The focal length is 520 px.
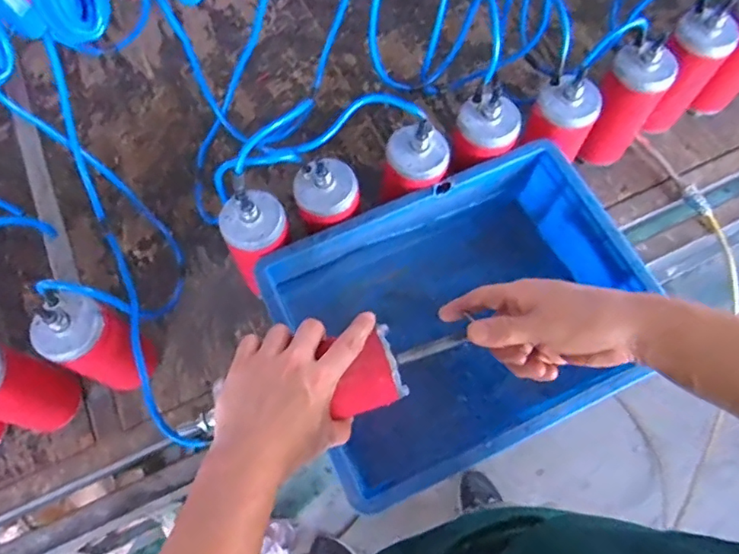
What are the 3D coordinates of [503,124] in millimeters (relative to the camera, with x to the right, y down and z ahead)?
(158, -181, 632)

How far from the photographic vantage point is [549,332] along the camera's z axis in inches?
17.60

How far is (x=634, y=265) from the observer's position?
0.594 metres

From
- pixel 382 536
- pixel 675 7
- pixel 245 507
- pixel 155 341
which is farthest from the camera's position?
pixel 382 536

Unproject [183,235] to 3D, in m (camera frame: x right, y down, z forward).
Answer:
(-0.278, -0.062, 0.764)

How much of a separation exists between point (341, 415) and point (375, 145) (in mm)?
486

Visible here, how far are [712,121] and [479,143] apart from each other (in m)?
0.419

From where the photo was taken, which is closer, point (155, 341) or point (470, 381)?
point (470, 381)

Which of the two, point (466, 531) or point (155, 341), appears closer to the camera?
point (466, 531)

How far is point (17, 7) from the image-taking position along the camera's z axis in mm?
353

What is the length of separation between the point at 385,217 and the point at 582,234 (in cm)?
24.3

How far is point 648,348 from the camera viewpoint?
44.1 cm

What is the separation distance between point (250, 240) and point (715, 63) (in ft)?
2.109

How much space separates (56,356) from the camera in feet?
1.738

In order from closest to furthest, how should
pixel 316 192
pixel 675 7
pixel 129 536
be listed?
pixel 316 192
pixel 675 7
pixel 129 536

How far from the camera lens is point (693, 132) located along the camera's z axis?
815 millimetres

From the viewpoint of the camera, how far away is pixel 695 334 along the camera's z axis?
1.389 ft

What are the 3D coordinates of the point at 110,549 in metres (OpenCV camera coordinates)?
(-0.584, 0.614, 1.149)

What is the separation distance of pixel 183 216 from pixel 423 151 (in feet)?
1.256

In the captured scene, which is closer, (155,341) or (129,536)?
(155,341)

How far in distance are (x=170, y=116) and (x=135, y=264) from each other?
10.33 inches

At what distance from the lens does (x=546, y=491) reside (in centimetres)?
134.0

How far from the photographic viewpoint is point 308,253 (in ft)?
1.974
